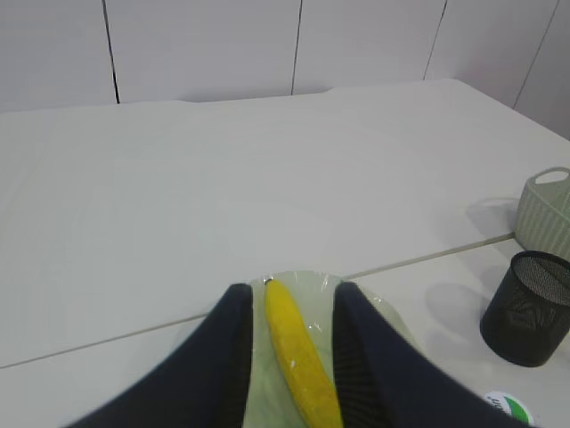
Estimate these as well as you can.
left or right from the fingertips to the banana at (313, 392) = Right
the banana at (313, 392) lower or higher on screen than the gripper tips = Lower
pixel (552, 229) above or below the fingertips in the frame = Above
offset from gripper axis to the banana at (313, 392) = Right: 2 cm; down: 24 cm
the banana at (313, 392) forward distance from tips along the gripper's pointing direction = 21 cm
